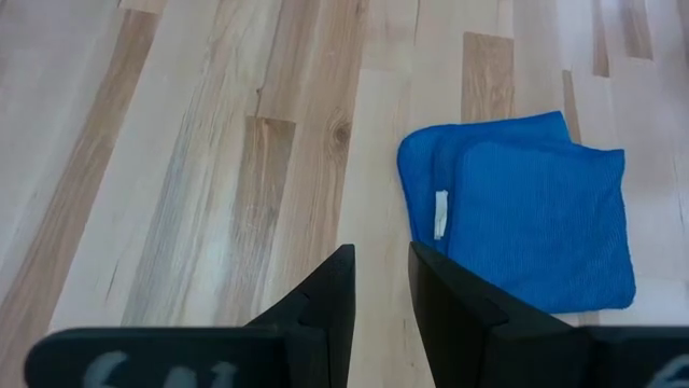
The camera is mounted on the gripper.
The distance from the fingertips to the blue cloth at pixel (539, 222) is 19.4cm.
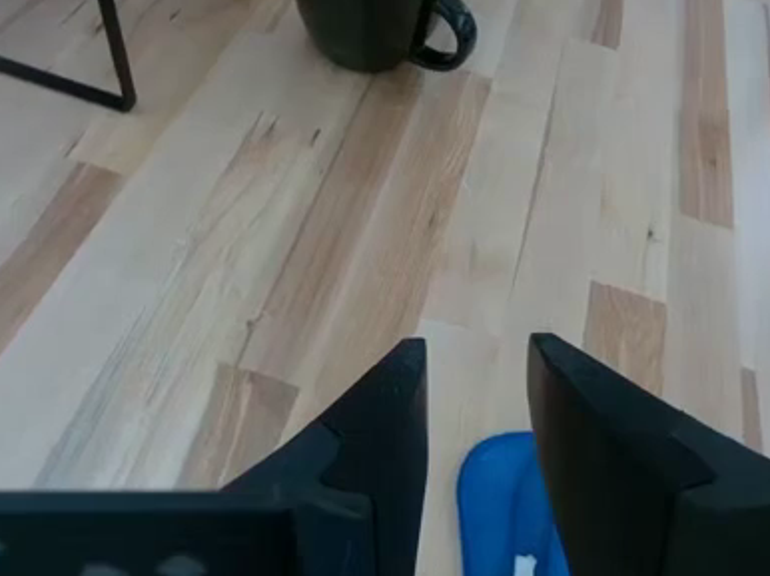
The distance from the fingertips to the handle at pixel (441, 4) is 32.9cm.
